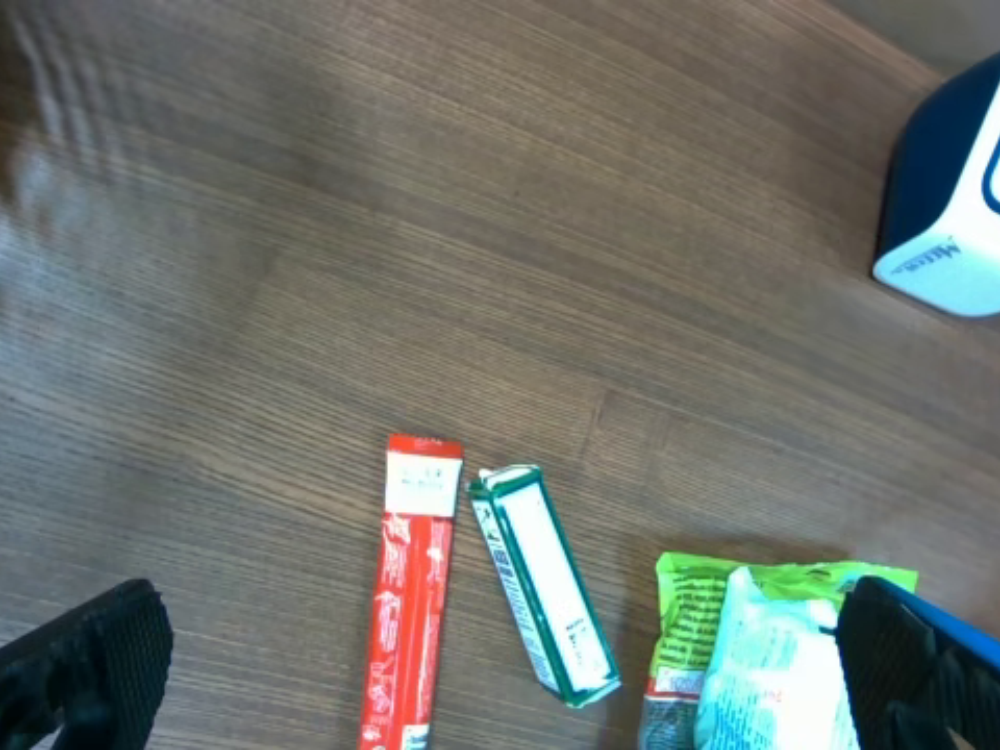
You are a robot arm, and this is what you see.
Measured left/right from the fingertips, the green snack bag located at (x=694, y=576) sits 8.5 centimetres right.
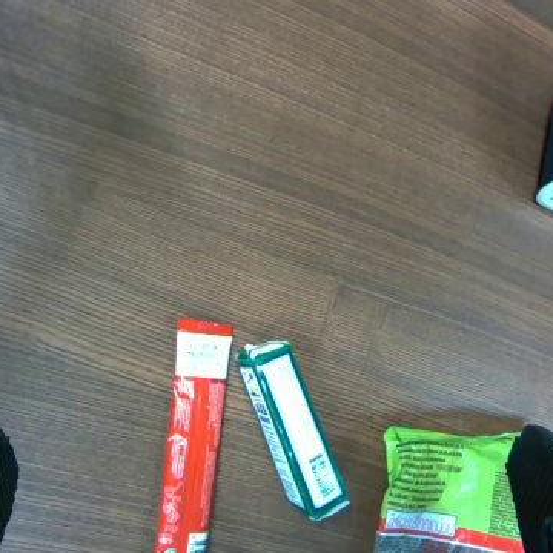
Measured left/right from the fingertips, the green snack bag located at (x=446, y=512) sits 11.2 centimetres right.
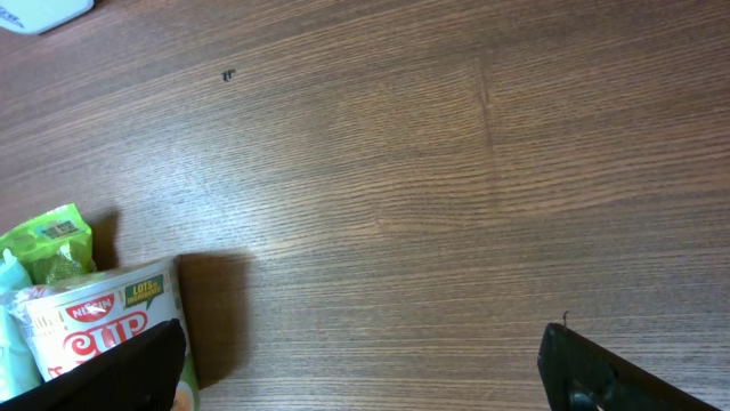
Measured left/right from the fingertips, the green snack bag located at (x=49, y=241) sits 24.2 centimetres left.
